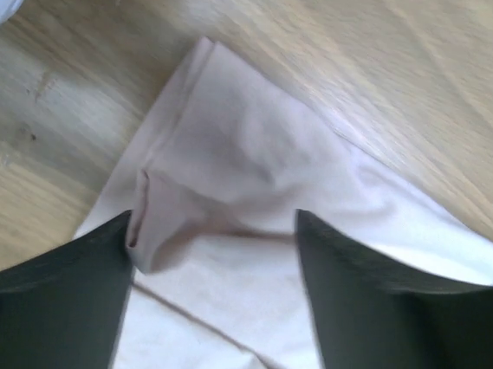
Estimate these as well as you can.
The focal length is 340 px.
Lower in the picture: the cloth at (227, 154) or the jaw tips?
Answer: the jaw tips
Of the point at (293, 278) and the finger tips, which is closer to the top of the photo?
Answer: the finger tips
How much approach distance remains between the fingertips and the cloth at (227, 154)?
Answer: about 3 centimetres
